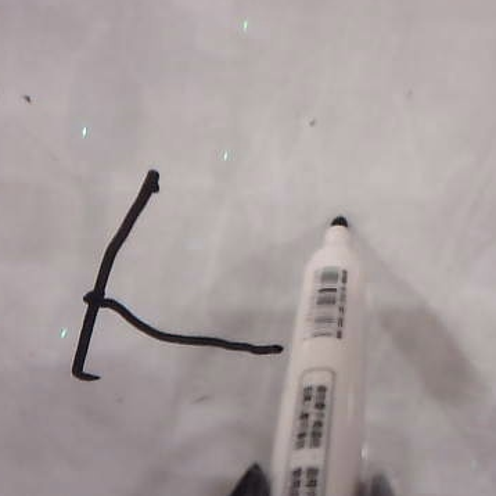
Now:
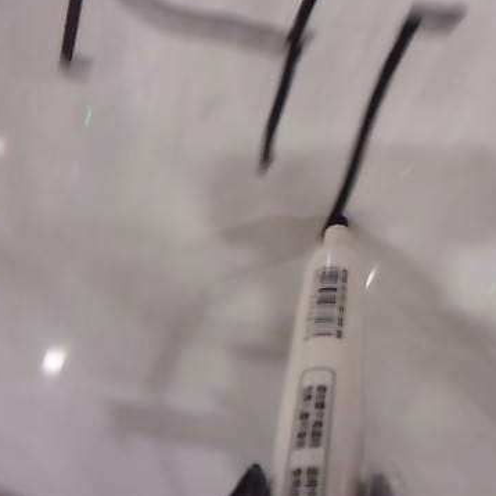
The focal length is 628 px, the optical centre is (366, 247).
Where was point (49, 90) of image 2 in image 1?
[60, 391]
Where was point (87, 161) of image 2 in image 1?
[91, 447]
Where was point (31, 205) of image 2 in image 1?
[36, 488]
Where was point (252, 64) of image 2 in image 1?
[237, 362]
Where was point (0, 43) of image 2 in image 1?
[20, 356]
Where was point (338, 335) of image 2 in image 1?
moved
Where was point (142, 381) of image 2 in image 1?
out of view
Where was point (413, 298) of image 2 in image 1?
out of view
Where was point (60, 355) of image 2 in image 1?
out of view
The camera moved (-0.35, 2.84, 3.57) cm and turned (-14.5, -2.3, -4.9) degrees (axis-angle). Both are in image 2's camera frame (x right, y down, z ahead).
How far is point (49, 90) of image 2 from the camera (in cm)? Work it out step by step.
Same point in image 1: (60, 391)
Lens distortion: small
Corrected for the turn = (60, 391) rotated by (14.5, 2.3, 4.9) degrees = (92, 204)
Disparity in y = 204 − 90 = 114 px
Pixels from centre = 204 − 247 = -43 px
Depth = (focal length × move down − pixels from centre × move ahead) / disparity = (628 × 2.84 − (-43) × 3.57) / 114 = (1783.52 − (-153.51)) / 114 = 1937.03 / 114 = 17.0 cm
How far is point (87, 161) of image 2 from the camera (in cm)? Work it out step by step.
Same point in image 1: (91, 447)
Lens distortion: small
Corrected for the turn = (91, 447) rotated by (14.5, 2.3, 4.9) degrees = (123, 259)
Disparity in y = 259 − 161 = 98 px
Pixels from centre = 259 − 247 = 12 px
Depth = (focal length × move down − pixels from centre × move ahead) / disparity = (628 × 2.84 − 12 × 3.57) / 98 = (1783.52 − 42.84) / 98 = 1740.68 / 98 = 17.8 cm
